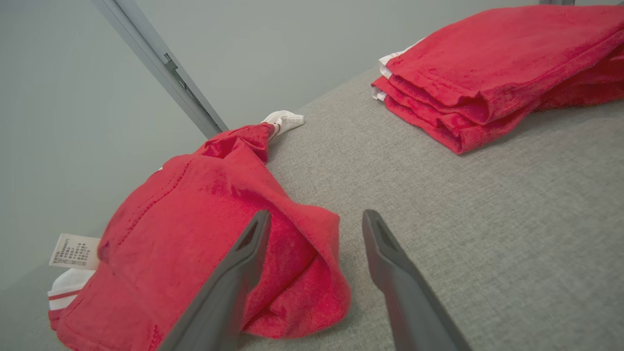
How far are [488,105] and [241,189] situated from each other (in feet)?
0.482

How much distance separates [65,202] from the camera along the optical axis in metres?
0.678

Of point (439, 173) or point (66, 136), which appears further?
point (66, 136)

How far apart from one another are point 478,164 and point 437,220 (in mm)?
49

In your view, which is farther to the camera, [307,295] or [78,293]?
[78,293]

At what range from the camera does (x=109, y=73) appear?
0.530m

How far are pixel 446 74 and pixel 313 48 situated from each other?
501mm

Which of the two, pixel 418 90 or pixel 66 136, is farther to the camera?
pixel 66 136

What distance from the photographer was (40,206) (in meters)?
0.664

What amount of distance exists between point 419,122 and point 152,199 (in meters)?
0.196

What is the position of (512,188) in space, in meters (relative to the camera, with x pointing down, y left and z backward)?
(-0.003, -0.110, -0.129)

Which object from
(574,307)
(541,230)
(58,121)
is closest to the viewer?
(574,307)

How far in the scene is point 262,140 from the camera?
251mm

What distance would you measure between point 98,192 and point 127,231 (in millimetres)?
762

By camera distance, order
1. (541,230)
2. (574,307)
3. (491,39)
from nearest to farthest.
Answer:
(574,307) → (541,230) → (491,39)

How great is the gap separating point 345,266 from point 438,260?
48mm

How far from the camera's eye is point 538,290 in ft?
0.319

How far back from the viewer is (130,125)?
1.981 ft

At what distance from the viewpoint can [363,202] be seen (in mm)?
162

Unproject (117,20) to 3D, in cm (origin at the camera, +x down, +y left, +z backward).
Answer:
(-36.5, 40.3, -47.9)

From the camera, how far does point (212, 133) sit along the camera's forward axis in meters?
0.671

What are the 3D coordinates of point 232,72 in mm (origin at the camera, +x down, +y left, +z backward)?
(-302, 193, -589)

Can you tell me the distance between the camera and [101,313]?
0.548 ft
